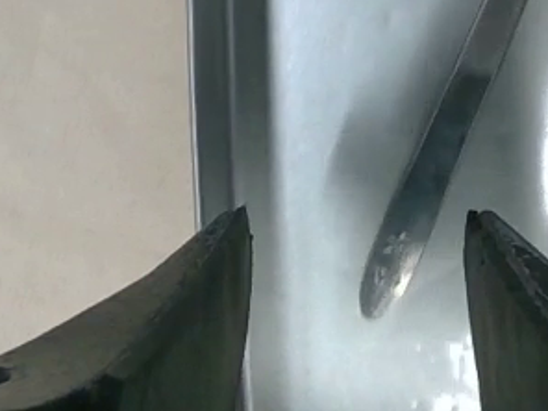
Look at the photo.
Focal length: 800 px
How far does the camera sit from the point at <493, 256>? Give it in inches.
It's 4.6 inches away.
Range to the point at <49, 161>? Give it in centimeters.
About 20.4 centimeters.
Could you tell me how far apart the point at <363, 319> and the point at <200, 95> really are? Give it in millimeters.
68 millimeters
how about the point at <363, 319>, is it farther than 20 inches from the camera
no
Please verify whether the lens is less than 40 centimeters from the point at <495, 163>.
yes
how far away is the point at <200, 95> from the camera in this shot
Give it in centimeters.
About 19.2 centimeters.
